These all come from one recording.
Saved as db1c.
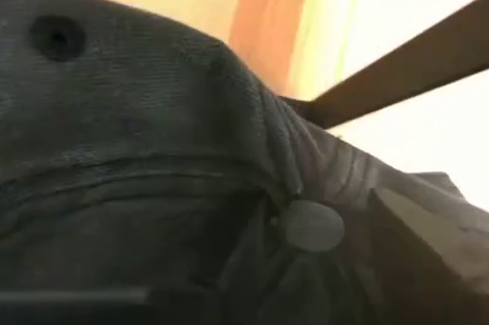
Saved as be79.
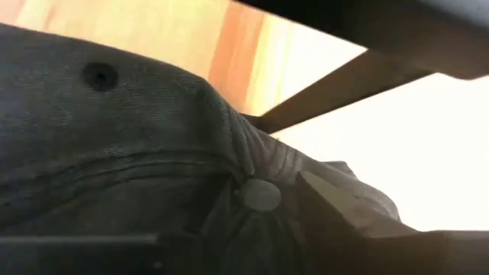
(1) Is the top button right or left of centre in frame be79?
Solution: Left
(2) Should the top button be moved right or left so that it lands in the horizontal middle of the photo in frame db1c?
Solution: Right
